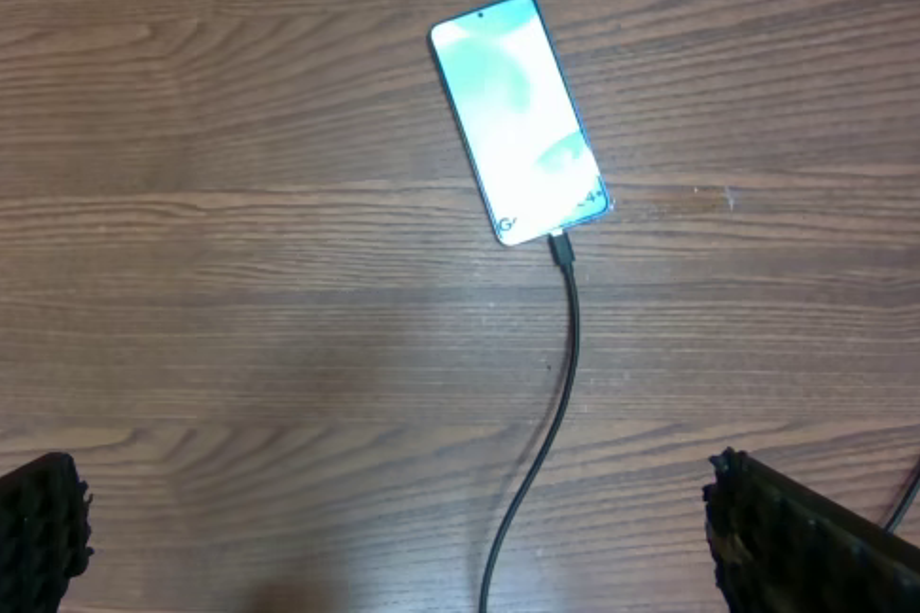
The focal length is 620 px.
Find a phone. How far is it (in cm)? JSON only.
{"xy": [544, 193], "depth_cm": 39.9}
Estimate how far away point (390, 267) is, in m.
0.412
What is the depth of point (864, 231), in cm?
39.2
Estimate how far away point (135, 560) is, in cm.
41.4
